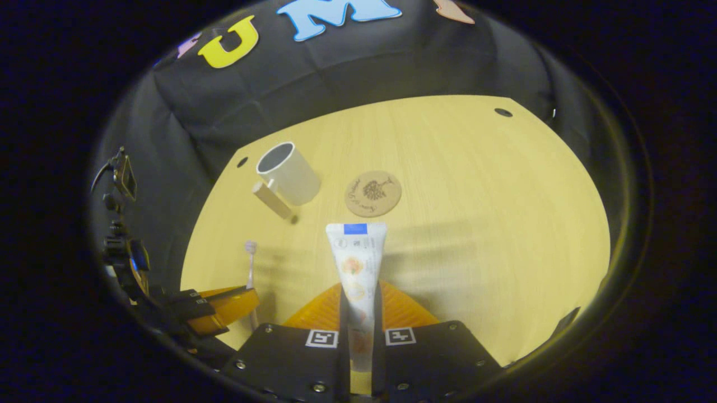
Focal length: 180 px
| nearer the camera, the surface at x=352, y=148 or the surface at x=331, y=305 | the surface at x=331, y=305 |
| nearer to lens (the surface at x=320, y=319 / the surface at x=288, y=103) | the surface at x=320, y=319 |
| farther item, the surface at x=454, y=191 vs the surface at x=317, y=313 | the surface at x=454, y=191 |
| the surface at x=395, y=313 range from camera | 8.9 cm |
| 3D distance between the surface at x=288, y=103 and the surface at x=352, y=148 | 40.3 cm |
